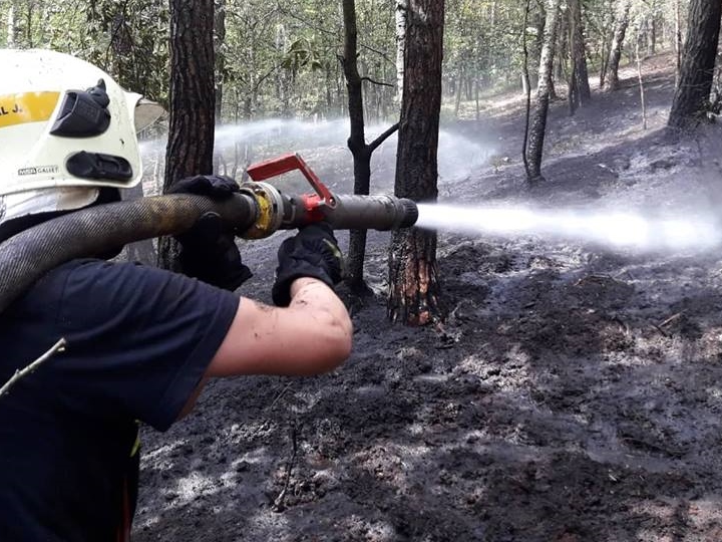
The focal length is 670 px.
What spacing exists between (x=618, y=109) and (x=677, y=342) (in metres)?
12.8

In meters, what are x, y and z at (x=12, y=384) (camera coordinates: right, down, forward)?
(-0.68, 0.22, 1.28)

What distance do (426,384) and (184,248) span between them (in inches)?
137

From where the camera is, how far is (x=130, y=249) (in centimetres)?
1113

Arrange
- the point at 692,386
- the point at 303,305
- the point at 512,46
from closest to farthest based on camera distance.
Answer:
the point at 303,305
the point at 692,386
the point at 512,46

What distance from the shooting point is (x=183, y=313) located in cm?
144

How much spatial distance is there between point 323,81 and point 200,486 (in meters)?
28.4

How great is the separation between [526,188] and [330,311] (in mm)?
9672

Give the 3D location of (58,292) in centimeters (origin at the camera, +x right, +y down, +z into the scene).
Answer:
(-64, 5, 140)

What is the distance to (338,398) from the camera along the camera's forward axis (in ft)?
17.1

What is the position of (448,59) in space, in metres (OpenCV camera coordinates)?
(4.40, -10.64, 34.14)

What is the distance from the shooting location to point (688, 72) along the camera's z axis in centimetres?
1019

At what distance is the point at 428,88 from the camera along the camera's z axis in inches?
242

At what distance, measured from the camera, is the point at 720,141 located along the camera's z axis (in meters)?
9.27

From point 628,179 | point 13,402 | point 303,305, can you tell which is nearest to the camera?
point 13,402

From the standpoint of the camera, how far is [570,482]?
396 centimetres

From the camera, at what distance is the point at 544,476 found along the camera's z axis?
4041 mm

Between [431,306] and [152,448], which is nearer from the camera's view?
[152,448]

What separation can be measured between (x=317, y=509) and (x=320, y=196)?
2.34m

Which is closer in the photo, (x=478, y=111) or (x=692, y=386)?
(x=692, y=386)

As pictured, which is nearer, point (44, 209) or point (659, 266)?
point (44, 209)

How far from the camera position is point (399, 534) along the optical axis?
372 cm

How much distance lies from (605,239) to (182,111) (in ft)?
16.4
